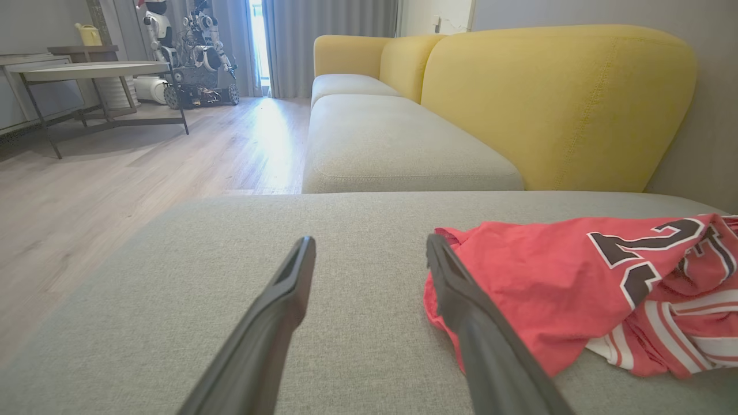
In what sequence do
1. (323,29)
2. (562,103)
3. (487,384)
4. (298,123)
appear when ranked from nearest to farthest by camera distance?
(487,384) → (562,103) → (298,123) → (323,29)

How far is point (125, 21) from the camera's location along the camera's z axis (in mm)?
2694

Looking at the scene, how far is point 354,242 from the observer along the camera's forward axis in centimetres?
34.4

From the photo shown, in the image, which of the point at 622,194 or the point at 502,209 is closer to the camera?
the point at 502,209

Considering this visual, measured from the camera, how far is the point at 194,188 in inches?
50.28

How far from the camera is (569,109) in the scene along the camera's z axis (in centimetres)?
62.7

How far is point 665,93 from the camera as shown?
579 millimetres

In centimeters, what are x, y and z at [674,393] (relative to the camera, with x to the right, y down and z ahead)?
(24.1, 13.8, 20.5)

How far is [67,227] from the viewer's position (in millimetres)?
970

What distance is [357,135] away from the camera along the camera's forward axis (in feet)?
2.651

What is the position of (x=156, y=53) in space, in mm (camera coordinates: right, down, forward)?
(-2147, -1679, 2752)

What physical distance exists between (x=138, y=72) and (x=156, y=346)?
2.057 m

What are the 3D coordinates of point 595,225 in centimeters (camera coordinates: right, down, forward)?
(22.9, 0.6, 27.8)

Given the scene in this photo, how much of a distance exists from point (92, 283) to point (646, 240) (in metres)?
0.546

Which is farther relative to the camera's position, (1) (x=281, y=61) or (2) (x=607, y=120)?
(1) (x=281, y=61)

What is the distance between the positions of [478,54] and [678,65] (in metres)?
0.578

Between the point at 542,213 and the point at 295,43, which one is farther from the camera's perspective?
the point at 295,43

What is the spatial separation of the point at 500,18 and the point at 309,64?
8.485ft

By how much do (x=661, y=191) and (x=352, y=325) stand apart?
90.8cm

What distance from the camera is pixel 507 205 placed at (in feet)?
1.469

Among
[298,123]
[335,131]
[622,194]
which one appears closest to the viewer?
[622,194]

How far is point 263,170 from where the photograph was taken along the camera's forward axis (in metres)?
1.503

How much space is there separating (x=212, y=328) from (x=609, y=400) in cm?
32.1
